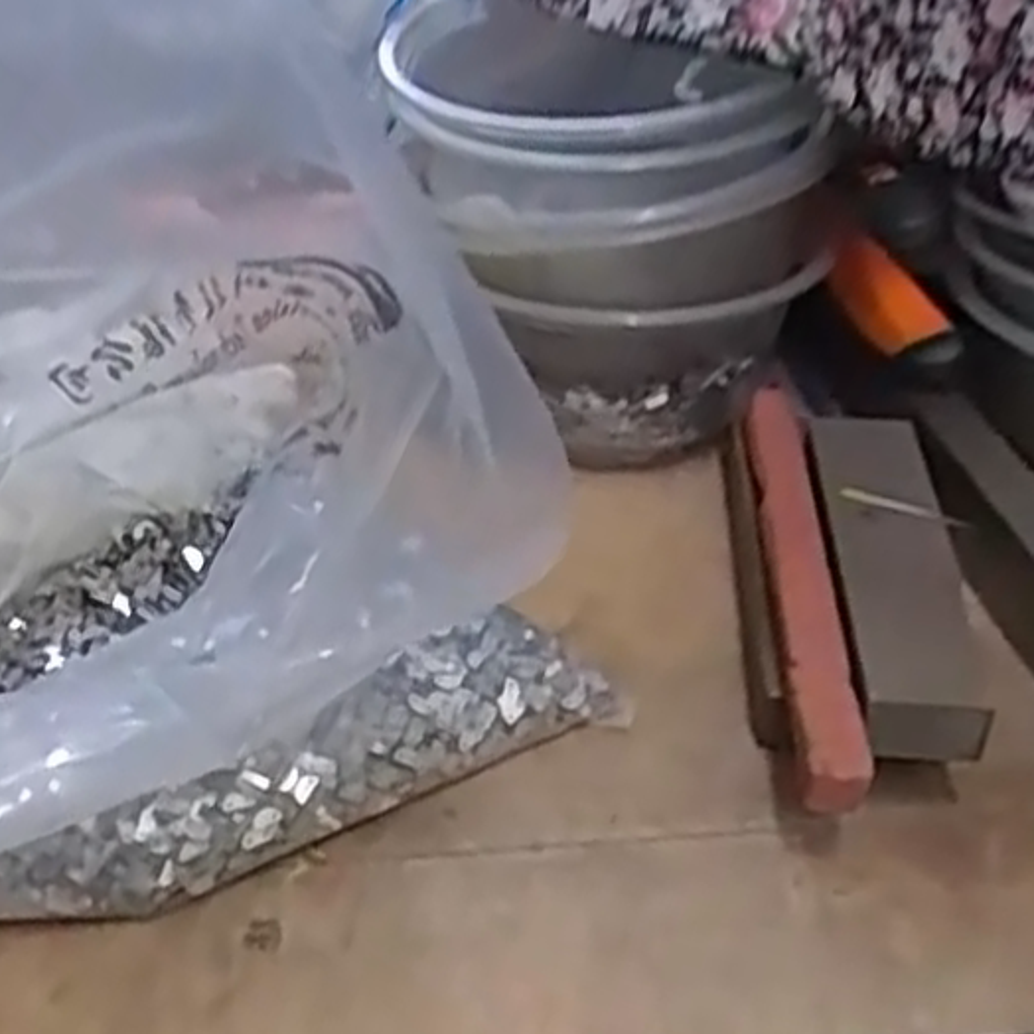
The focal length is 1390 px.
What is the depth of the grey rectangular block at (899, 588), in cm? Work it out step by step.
Opposite edges: (867, 419), (938, 760)
True span ≈ 7.9 cm
Span in the image = √((938 - 867)² + (760 - 419)²) = 348 px
Depth = focal length · true span / span in the image = 1390 · 7.9 / 348 = 31.6 cm
